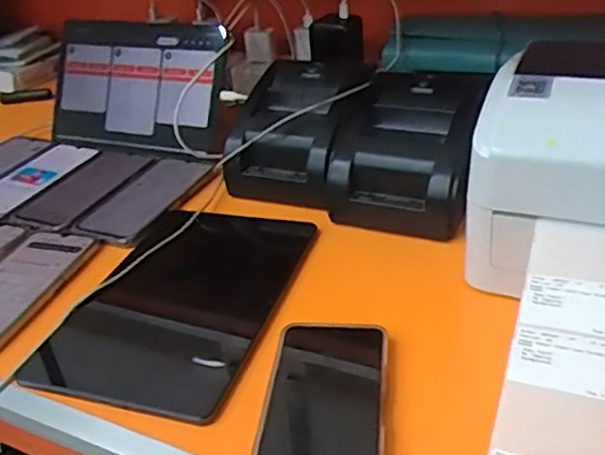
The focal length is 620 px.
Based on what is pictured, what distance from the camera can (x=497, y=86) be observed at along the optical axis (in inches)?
19.50

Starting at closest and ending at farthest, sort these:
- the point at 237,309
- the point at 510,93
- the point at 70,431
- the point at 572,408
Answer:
1. the point at 572,408
2. the point at 70,431
3. the point at 510,93
4. the point at 237,309

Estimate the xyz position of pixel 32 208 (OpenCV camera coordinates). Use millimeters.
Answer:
(-301, -21, 695)

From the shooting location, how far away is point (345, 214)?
1.999 ft

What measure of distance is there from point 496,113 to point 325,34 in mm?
385

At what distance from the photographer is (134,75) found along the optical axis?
80.7 cm

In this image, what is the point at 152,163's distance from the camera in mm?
751

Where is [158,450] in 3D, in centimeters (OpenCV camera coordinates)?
(-9.3, 14.3, 40.2)

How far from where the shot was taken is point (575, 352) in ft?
1.280

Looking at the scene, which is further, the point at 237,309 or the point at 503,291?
the point at 237,309

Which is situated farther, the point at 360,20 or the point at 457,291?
the point at 360,20

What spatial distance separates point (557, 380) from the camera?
38.0 centimetres

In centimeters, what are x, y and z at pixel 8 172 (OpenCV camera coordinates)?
(-36.4, -6.8, 77.2)

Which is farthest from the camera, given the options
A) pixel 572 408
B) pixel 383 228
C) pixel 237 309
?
pixel 237 309

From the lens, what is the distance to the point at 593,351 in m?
0.387

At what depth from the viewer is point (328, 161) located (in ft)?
2.012

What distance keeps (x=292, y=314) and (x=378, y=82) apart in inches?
11.63

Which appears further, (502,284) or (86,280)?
(86,280)

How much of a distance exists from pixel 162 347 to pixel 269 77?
0.971 metres

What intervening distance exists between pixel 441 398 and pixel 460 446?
36mm

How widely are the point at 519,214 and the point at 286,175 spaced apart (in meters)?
0.268

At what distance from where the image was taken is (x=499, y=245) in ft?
1.589

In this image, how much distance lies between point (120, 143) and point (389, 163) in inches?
15.23
